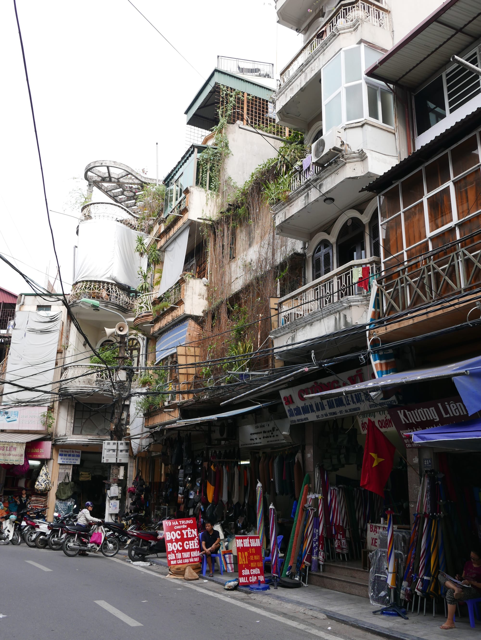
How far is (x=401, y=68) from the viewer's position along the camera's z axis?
11.4 metres

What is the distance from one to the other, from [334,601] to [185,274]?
12616 mm

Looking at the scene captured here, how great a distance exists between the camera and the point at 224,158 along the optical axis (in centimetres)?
2072

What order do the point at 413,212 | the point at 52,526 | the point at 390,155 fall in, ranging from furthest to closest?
the point at 52,526, the point at 390,155, the point at 413,212

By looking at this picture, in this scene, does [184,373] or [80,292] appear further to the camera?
[80,292]

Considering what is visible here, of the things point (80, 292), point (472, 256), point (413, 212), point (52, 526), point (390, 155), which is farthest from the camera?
point (80, 292)

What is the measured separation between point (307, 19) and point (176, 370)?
40.2 feet

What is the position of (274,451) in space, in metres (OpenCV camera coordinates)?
(0.98, 3.82, 15.00)

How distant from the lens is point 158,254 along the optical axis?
23.7 m

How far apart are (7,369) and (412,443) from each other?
77.3 ft

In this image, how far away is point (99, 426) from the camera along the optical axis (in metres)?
27.6

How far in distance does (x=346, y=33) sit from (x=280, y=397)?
9319mm

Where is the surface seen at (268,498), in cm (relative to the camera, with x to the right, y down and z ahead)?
(78, 503, 1452)

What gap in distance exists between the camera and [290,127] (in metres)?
15.4

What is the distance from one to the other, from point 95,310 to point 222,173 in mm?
11491

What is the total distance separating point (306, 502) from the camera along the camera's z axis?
11.5 m

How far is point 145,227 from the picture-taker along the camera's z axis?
1067 inches

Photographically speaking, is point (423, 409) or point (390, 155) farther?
point (390, 155)

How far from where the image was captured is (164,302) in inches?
826

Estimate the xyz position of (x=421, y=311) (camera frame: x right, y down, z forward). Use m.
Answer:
(3.14, -0.15, 8.95)

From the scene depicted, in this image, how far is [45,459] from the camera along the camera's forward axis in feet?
85.1

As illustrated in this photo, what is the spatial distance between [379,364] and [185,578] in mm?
6471

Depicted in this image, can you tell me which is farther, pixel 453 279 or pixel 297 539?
pixel 297 539
